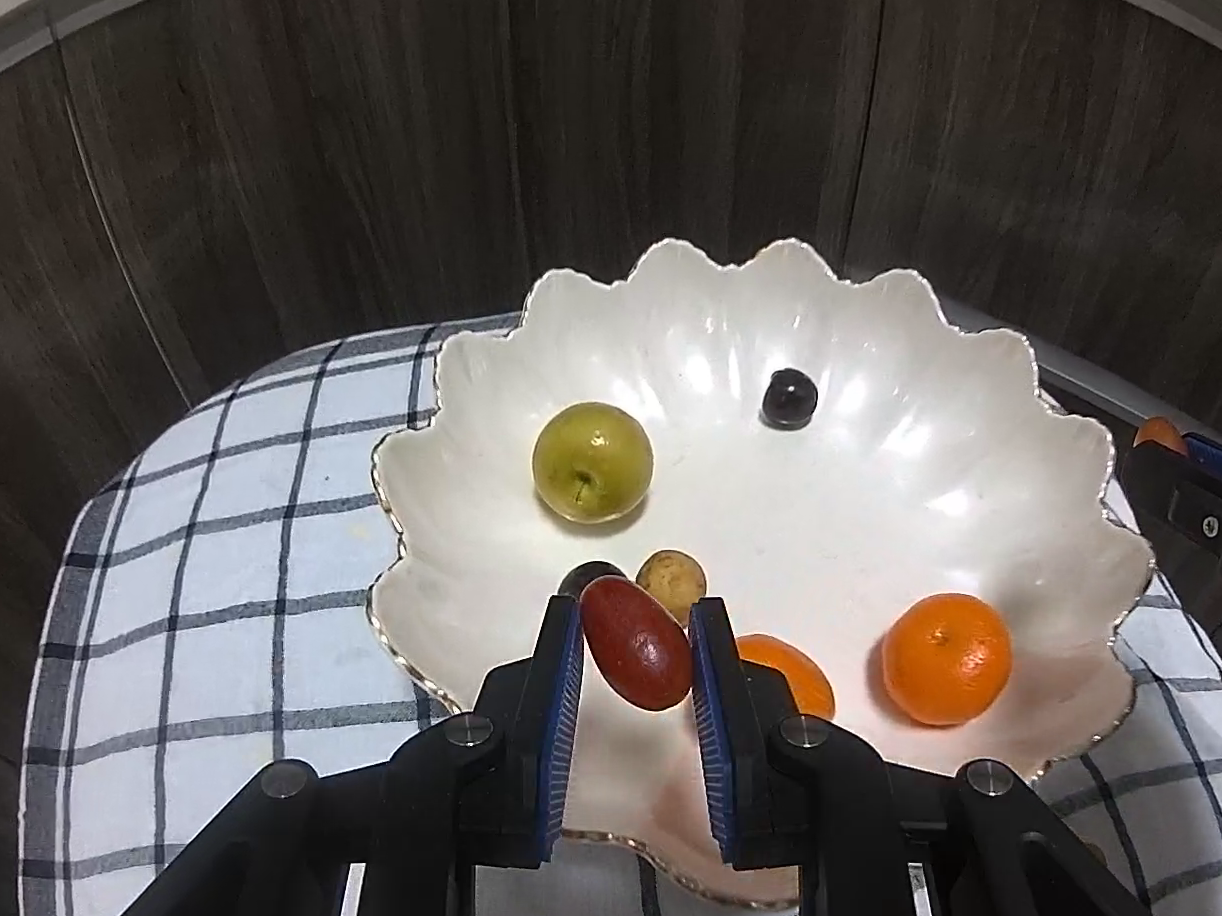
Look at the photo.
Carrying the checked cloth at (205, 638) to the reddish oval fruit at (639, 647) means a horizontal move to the right in the frame.
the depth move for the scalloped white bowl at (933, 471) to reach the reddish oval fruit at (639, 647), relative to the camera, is closer
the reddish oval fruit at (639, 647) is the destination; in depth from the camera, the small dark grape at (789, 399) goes closer
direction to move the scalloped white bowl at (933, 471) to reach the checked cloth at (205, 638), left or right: left
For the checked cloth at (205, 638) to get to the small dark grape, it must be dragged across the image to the right.
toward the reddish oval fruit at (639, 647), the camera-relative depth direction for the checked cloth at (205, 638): closer
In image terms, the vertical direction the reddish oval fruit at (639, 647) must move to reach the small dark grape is up.
